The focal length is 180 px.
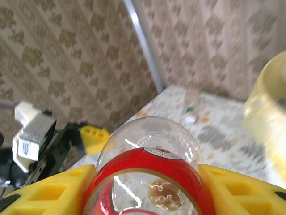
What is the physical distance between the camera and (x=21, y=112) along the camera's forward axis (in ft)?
0.697

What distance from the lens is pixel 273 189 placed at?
6.3cm

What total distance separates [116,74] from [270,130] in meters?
0.692

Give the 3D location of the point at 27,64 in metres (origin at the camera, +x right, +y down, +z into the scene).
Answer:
(-0.404, -0.149, 0.600)

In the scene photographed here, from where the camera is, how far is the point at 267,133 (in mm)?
229

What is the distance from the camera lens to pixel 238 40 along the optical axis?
1.797 feet

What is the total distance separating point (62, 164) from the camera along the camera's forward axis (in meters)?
0.273

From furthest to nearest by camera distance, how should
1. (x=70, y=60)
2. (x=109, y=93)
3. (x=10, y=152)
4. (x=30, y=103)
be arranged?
(x=109, y=93) > (x=70, y=60) > (x=30, y=103) > (x=10, y=152)

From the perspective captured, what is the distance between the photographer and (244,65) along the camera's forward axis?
58.7cm

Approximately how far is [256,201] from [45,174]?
0.266 m

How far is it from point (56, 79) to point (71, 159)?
36.3 centimetres

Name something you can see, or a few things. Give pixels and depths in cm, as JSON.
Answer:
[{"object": "red label", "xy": [149, 172], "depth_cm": 6.4}]

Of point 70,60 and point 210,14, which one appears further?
point 70,60

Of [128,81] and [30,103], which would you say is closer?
[30,103]

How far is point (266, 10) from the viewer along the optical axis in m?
0.447

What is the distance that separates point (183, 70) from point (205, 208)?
0.809 m

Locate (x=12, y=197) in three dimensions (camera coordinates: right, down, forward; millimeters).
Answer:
(-46, 32, 61)

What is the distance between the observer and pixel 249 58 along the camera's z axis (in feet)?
1.827
